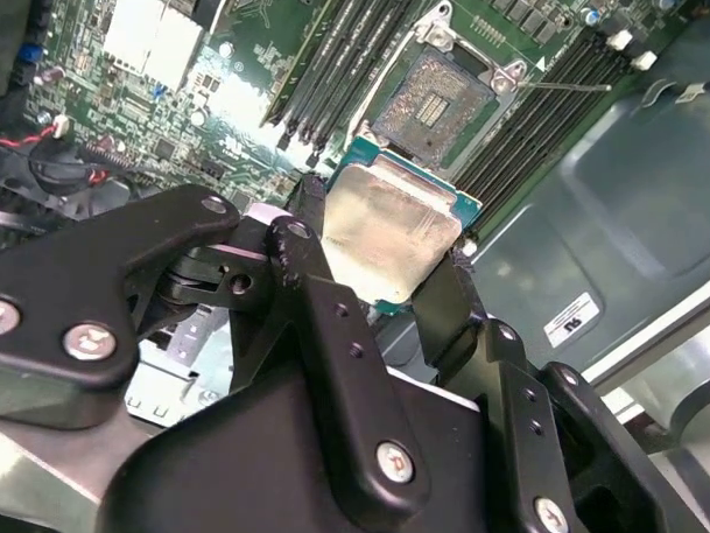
Question: What's the range from the camera to the surface at (384,384)? Use a full sentence.
Answer: The z-distance from the camera to the surface at (384,384) is 74 millimetres.

Question: how far the surface at (667,282) from the surface at (479,514)
Use a full sentence.
Answer: The segment joining the surface at (667,282) and the surface at (479,514) has a length of 175 millimetres.

Question: I want to know how far the surface at (479,514) is from the camera. Use a full sentence.
Answer: The surface at (479,514) appears at a camera distance of 70 millimetres.

